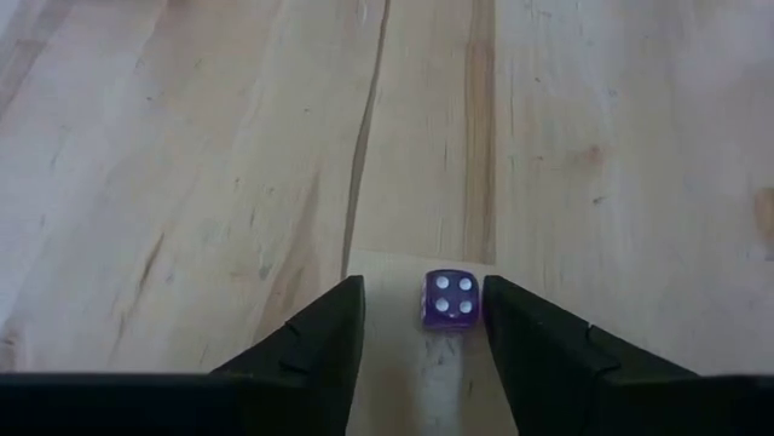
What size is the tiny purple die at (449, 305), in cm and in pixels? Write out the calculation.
Actual size ≈ 1.6 cm
Opposite edges: (449, 269), (449, 330)
Size in pixels = 330 - 269 = 61 px
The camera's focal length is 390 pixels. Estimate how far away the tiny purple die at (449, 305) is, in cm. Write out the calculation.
Depth = focal length · actual size / size in pixels = 390 · 1.6 / 61 = 10.2 cm
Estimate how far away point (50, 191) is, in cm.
11.8
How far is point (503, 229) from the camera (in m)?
0.123
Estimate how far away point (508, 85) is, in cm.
14.6
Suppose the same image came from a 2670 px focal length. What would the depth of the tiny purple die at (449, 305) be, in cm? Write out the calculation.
Depth = focal length · actual size / size in pixels = 2670 · 1.6 / 61 = 70.0 cm
